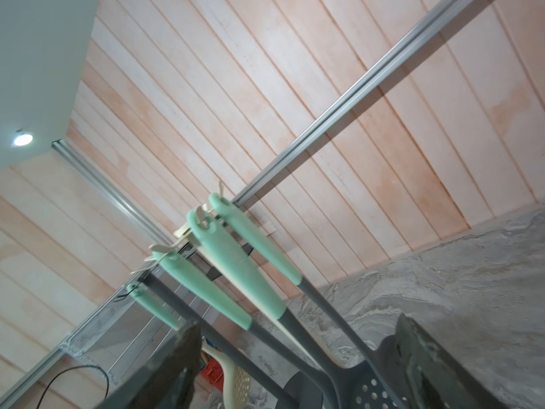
1. Which way to the teal handle at (227, 210) from the tool tip, left or right?
Aligning the TCP with the teal handle at (227, 210) requires a shift to the left.
2. I'd like the distance from the camera to the teal handle at (227, 210).
The teal handle at (227, 210) has a depth from the camera of 19.4 cm.
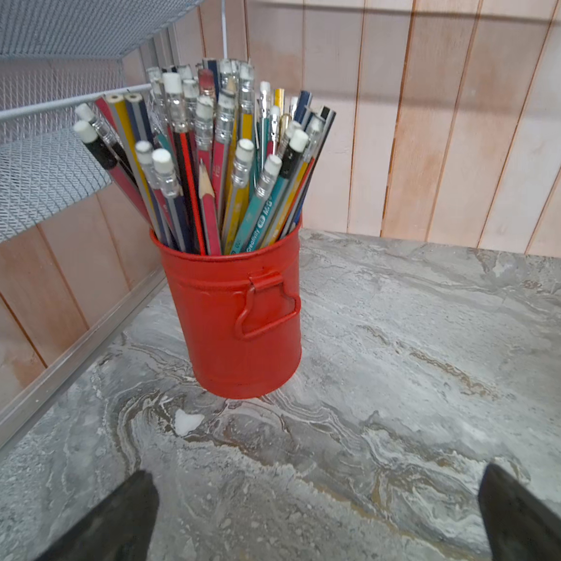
3. Which way to the red pencil cup from the tool tip, left or right?
Aligning the TCP with the red pencil cup requires a shift to the left.
4. I'd like the distance from the camera to the red pencil cup.
The red pencil cup has a depth from the camera of 18.4 cm.
